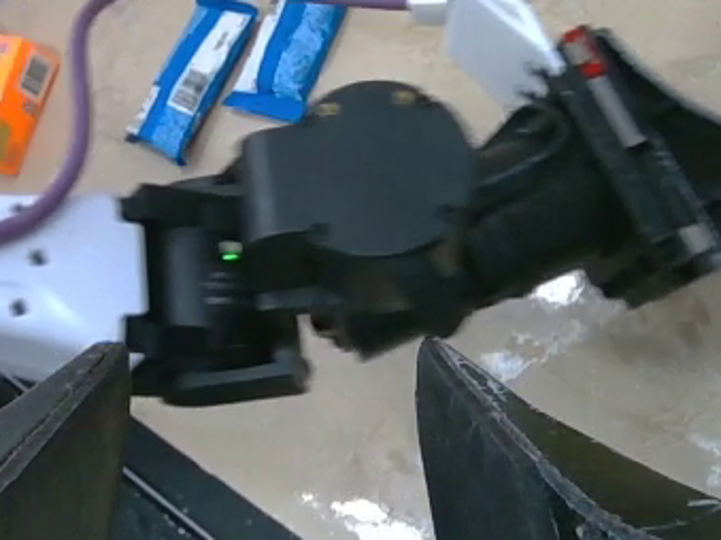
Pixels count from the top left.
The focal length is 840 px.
Q: What's nearer the camera in this picture, the spot at pixel (679, 75) or the spot at pixel (605, 254)?
A: The spot at pixel (605, 254).
Q: Find the distance between the spot at pixel (645, 113) and the camera. Measure in cm.
A: 31.9 centimetres.
Q: what depth is the spot at pixel (619, 462) at
Measure in cm.
A: 9.3 centimetres.
Q: hey which is further back, the spot at pixel (147, 530) or the spot at pixel (381, 347)
A: The spot at pixel (147, 530).
Q: From the spot at pixel (679, 75), how far is the spot at pixel (381, 347)? Measure in cm.
A: 25.8 centimetres.
